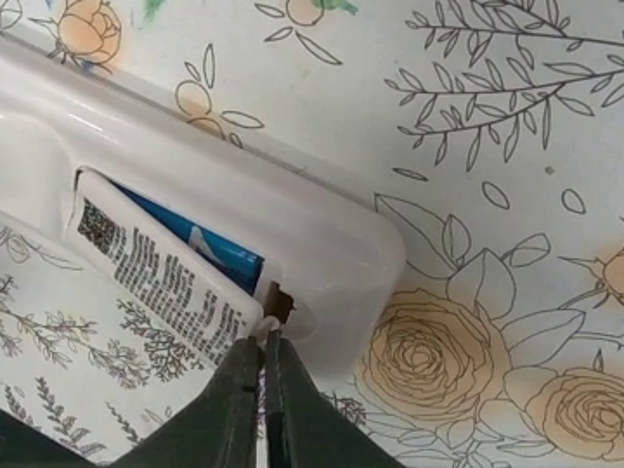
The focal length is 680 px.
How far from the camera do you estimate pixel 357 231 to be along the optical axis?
0.482ft

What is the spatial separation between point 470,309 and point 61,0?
0.410 feet

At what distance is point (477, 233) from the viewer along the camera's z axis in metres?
0.154

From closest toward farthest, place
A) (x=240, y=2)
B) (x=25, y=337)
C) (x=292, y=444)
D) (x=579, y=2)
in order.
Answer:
(x=292, y=444) < (x=579, y=2) < (x=240, y=2) < (x=25, y=337)

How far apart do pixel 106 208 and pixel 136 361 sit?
0.072 m

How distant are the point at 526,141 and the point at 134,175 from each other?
0.279ft

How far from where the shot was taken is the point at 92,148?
15.6 cm

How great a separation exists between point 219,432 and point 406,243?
0.272 ft

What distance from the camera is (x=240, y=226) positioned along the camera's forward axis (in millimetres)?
149

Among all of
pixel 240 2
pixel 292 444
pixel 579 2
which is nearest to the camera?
pixel 292 444

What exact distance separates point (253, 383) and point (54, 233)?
0.085 m

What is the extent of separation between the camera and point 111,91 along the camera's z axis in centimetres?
17.0

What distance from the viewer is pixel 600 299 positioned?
0.150m

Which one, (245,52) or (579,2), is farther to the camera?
(245,52)

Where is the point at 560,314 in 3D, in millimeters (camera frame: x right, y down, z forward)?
(55, 18, 155)

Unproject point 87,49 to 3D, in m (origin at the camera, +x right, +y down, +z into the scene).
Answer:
(-0.057, -0.047, 0.170)

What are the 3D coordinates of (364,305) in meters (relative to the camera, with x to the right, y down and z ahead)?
(0.011, 0.016, 0.150)

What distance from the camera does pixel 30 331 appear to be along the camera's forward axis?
0.224m

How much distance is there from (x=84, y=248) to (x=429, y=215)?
0.274 ft

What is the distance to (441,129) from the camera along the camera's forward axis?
148mm

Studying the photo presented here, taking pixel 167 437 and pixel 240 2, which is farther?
pixel 240 2

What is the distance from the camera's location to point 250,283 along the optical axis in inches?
5.92

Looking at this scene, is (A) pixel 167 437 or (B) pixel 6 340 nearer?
(A) pixel 167 437
